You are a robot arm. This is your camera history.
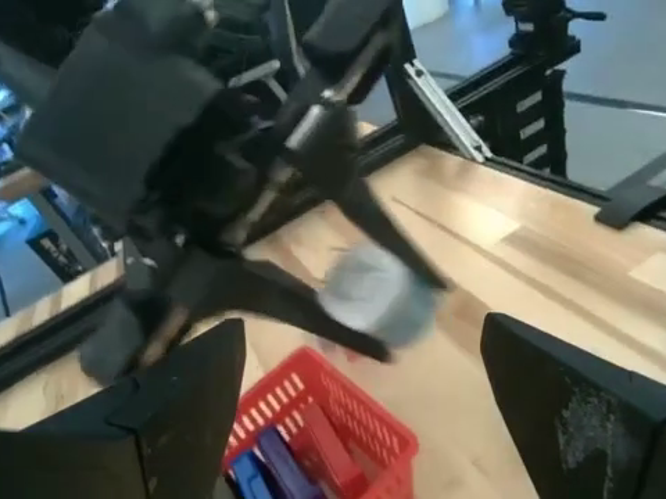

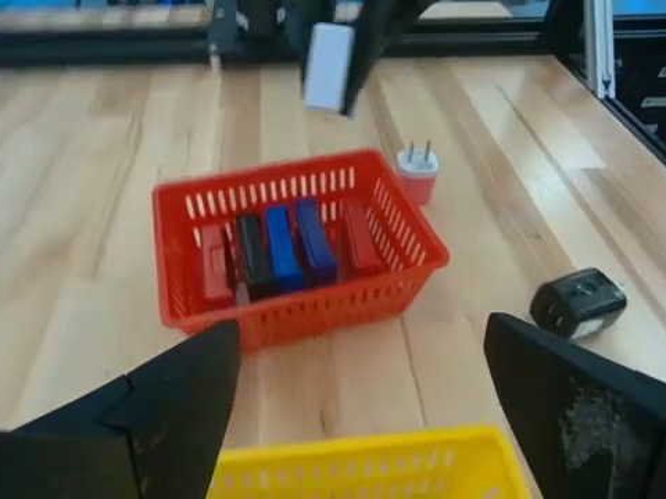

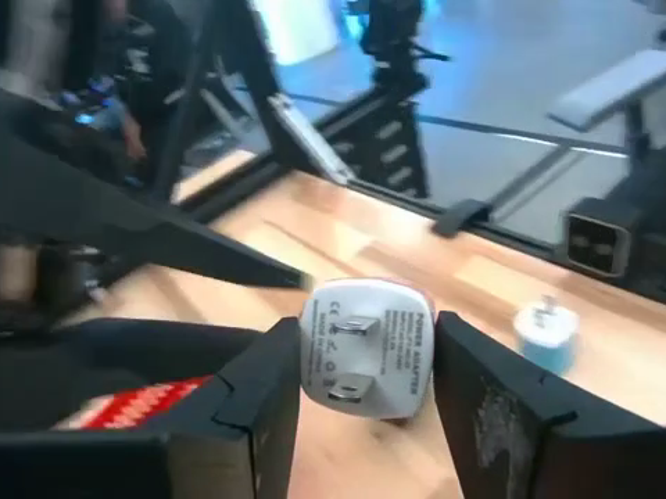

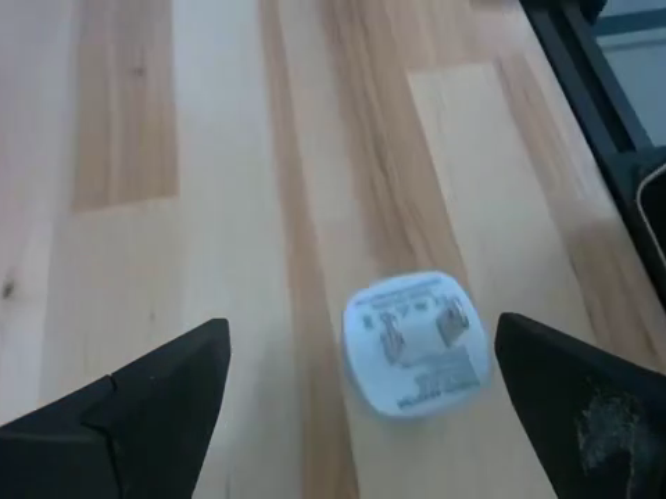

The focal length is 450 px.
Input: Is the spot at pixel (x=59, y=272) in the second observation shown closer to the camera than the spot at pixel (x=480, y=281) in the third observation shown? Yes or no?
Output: Yes
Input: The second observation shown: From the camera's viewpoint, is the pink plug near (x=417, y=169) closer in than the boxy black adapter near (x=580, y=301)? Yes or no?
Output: No
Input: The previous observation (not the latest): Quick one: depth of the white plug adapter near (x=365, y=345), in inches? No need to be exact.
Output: 4 inches
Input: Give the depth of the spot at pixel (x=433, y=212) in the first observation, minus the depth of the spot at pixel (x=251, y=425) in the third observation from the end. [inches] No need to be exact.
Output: 10 inches
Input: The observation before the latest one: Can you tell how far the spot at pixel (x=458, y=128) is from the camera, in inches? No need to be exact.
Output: 98 inches
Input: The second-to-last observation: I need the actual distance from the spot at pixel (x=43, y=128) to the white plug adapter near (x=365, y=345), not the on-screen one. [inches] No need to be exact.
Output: 4 inches
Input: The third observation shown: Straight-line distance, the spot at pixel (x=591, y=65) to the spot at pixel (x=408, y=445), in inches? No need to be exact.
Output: 114 inches
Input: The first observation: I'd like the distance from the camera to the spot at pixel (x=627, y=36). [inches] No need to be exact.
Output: 101 inches
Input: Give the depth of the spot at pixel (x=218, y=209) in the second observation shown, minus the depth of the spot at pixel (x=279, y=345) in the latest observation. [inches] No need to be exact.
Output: 7 inches
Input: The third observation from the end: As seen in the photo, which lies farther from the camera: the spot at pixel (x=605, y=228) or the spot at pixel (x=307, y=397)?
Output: The spot at pixel (x=605, y=228)
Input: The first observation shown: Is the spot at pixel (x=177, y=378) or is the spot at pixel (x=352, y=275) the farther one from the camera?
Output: The spot at pixel (x=352, y=275)
